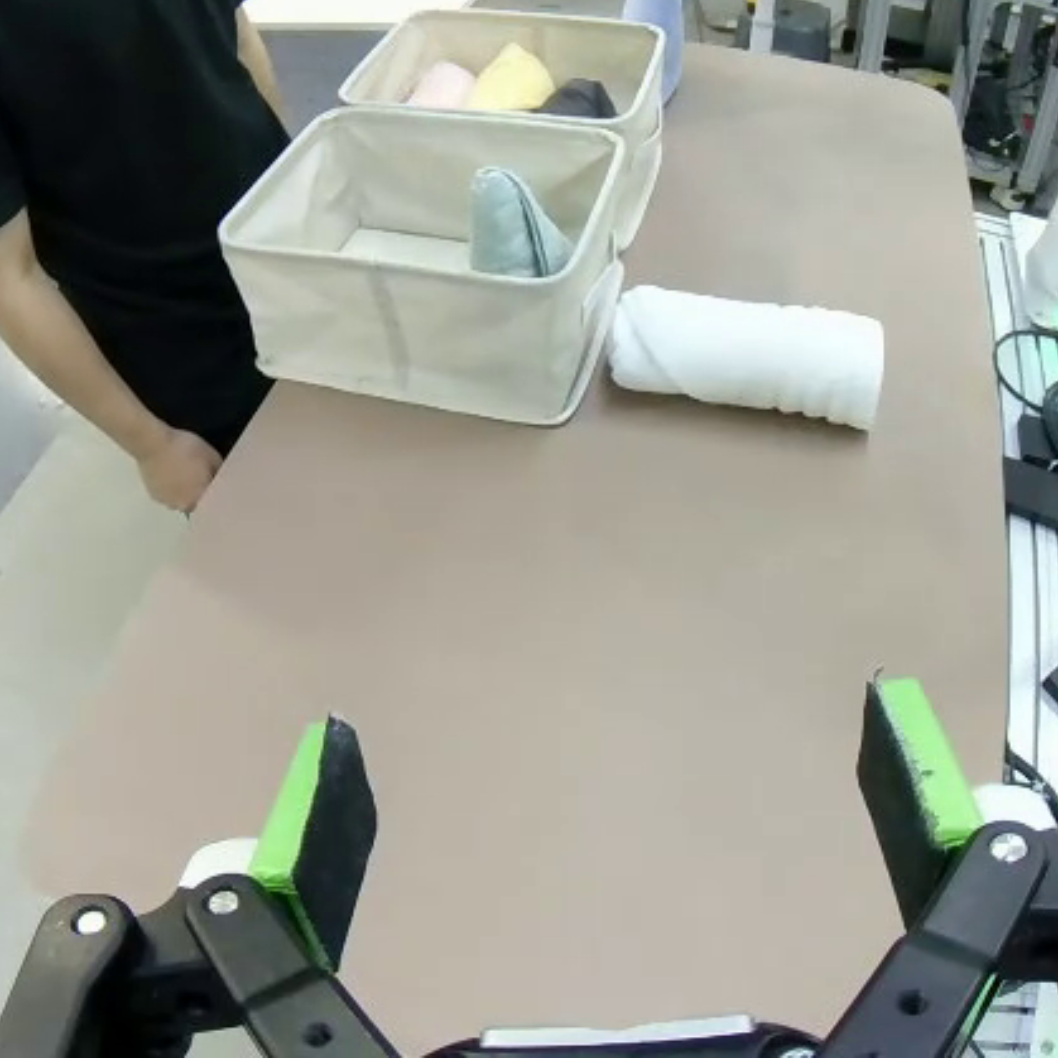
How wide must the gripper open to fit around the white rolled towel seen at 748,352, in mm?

Around 79mm across.

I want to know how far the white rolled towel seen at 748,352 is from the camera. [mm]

Its depth is about 659mm.

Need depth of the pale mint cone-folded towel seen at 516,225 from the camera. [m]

Roughly 0.599m.

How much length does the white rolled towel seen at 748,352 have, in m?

Somewhere around 0.208m.

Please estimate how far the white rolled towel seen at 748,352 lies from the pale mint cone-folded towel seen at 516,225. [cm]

The distance is about 19.7cm.

